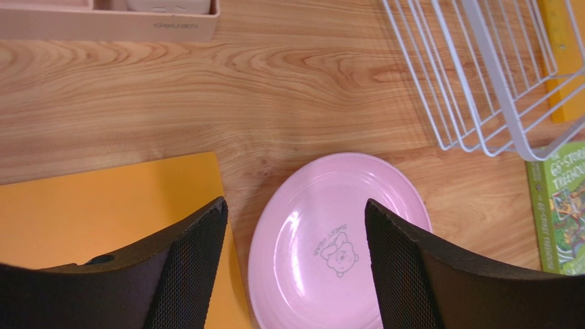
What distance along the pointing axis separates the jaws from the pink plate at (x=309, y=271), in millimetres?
22 mm
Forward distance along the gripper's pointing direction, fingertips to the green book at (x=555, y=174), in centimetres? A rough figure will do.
18 cm
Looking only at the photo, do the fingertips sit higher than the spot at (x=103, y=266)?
yes
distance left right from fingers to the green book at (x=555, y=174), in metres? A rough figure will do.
right 0.36 m
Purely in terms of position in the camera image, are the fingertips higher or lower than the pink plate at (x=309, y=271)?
higher
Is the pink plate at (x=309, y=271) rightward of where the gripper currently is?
yes
